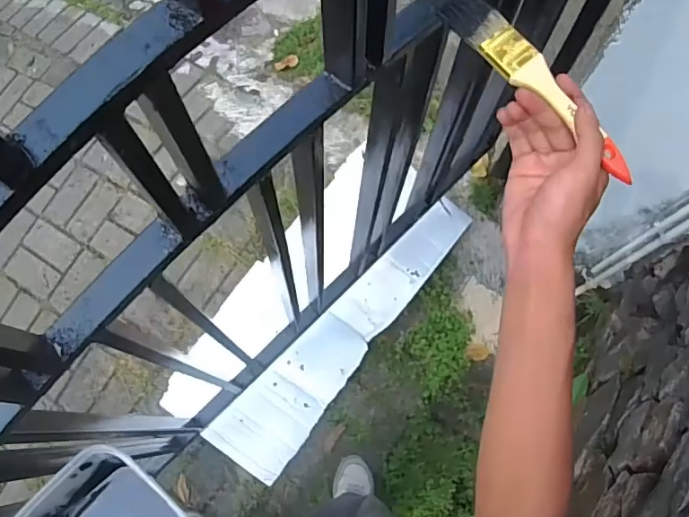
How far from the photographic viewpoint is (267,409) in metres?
1.342

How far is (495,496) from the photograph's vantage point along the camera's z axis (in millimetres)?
378

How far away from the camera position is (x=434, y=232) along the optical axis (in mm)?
1503

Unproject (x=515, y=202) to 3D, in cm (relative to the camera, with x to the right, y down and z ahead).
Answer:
(13.4, -4.7, 41.7)

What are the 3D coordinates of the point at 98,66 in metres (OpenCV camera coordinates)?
(-0.129, -0.113, 0.273)

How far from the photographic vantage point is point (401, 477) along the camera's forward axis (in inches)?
53.13

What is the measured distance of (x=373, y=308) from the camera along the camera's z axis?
144.4 cm

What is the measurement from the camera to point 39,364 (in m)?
0.419

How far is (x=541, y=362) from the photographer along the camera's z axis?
0.376m

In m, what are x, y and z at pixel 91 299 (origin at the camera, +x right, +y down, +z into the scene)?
(-0.214, 0.030, 0.434)

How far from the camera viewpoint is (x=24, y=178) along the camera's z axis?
0.248m

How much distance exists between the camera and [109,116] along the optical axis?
0.275 meters
